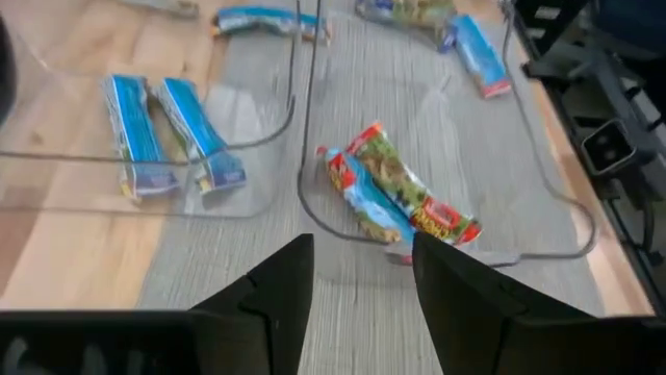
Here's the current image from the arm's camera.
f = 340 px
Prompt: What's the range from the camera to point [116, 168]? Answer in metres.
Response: About 0.285m.

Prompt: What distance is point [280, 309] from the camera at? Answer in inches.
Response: About 2.6in.

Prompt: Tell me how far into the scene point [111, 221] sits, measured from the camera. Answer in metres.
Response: About 0.263m.

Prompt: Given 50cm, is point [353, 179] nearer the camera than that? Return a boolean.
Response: True

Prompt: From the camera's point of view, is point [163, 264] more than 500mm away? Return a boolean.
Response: False

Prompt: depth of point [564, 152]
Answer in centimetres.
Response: About 37.5cm.

